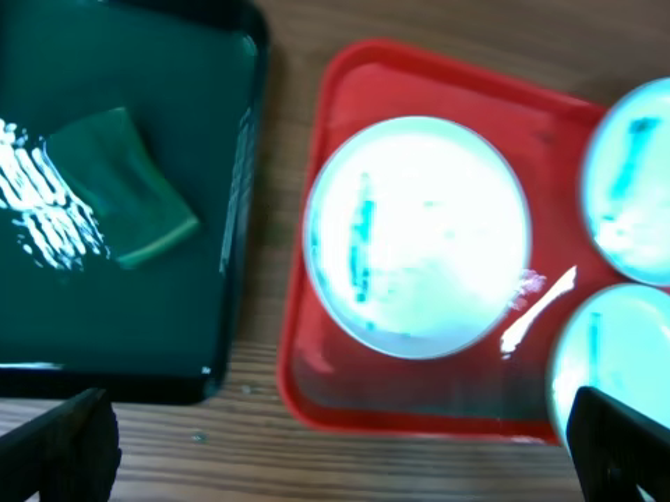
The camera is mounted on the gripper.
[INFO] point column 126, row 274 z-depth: 0.310 m
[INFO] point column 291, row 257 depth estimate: 0.340 m
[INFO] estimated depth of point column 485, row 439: 0.370 m
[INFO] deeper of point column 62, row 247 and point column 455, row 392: point column 455, row 392
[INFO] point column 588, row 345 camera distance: 0.399 m
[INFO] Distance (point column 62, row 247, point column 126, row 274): 0.043 m
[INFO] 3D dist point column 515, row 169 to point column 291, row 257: 0.208 m
